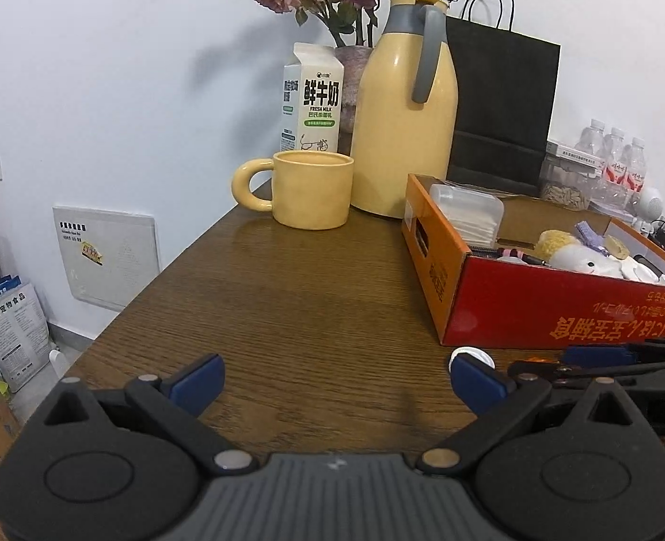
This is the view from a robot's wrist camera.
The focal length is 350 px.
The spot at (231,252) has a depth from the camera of 33.5 centimeters.
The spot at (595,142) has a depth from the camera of 55.1 centimeters.
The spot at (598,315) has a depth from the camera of 21.4 centimeters.
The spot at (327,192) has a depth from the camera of 38.4 centimeters.
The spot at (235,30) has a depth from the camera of 58.9 centimeters.
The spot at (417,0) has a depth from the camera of 34.2 centimeters.
